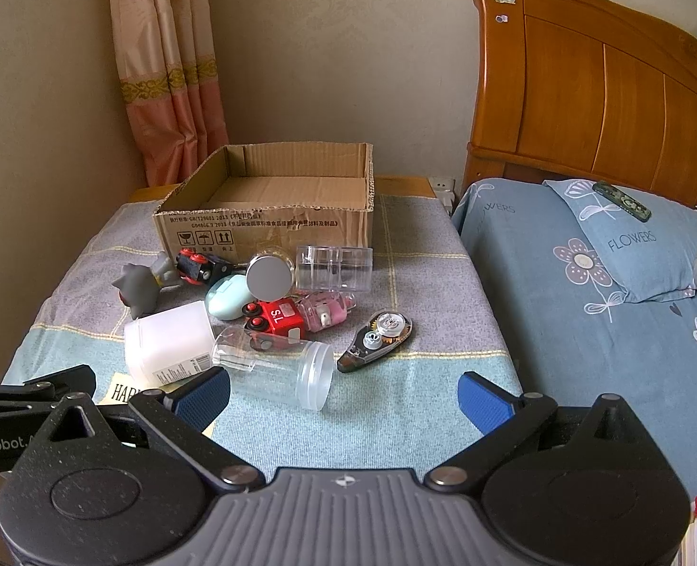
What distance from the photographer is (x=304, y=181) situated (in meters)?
0.571

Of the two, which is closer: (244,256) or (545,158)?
(244,256)

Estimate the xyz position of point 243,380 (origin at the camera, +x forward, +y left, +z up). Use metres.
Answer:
(0.259, 0.081, -0.075)

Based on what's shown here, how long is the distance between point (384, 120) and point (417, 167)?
188 mm

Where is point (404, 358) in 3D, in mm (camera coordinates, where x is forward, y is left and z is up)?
(313, -51, -68)

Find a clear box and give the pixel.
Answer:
(333,268)

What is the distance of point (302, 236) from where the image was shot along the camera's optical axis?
0.379 meters

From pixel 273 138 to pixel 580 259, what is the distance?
0.938 meters

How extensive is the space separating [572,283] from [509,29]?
648 millimetres

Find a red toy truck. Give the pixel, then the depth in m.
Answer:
[276,318], 0.311 m

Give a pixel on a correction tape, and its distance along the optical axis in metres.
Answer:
[376, 342], 0.314 metres

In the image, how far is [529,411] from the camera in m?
0.077

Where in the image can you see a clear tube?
(276,363)

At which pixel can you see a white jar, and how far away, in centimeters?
(166, 342), 27.1 centimeters

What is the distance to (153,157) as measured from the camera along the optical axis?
0.790m

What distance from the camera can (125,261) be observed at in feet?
1.360

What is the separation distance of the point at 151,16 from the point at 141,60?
0.107m

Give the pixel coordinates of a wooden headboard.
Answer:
(595, 106)

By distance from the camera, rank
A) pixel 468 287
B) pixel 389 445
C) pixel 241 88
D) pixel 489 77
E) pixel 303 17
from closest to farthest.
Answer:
pixel 389 445 < pixel 468 287 < pixel 489 77 < pixel 303 17 < pixel 241 88

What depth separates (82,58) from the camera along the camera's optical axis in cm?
48.9

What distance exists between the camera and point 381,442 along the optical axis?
9.86 inches

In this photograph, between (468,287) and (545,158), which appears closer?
(468,287)

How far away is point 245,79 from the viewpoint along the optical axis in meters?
0.927
